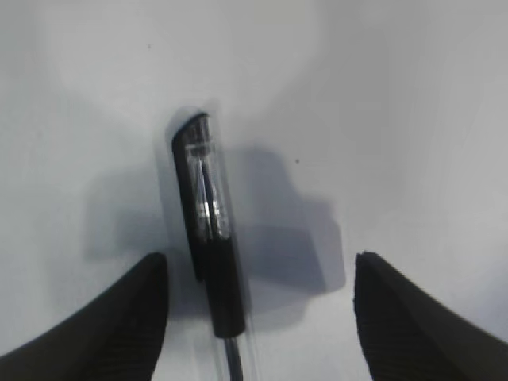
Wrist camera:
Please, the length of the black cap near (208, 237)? about 6.7cm
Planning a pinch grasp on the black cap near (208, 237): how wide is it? about 1.4cm
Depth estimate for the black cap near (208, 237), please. about 11.5cm
